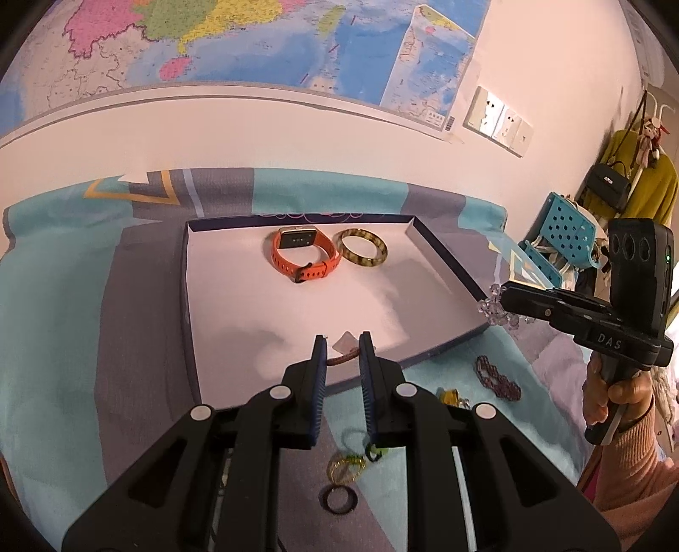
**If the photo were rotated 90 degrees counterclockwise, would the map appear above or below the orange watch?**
above

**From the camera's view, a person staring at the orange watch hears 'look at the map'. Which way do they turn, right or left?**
right

